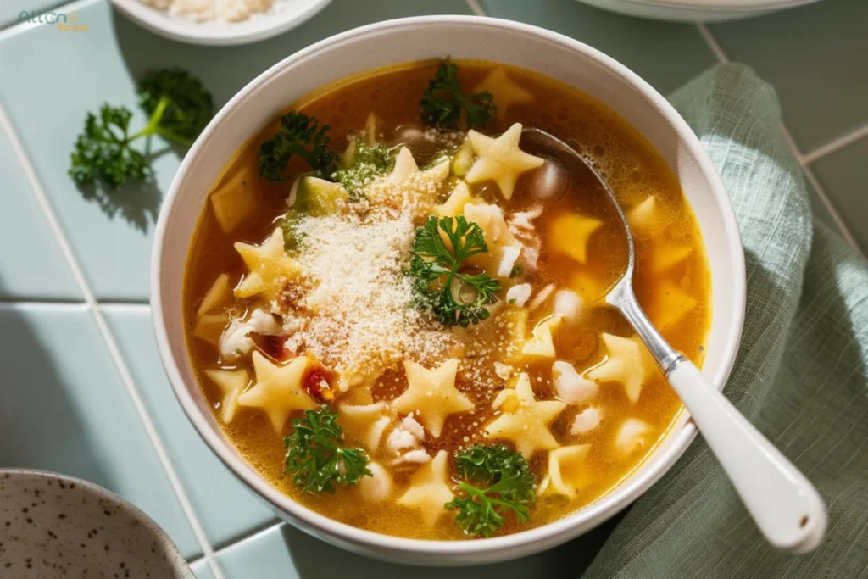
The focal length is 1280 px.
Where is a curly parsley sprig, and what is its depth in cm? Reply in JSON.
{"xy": [117, 140], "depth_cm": 40.8}
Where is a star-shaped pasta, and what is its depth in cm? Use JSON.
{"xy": [525, 419], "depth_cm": 37.0}
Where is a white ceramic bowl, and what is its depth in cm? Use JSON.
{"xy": [429, 47], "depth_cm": 38.8}
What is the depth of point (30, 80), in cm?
42.0
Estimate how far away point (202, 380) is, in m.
0.37
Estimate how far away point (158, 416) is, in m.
0.41
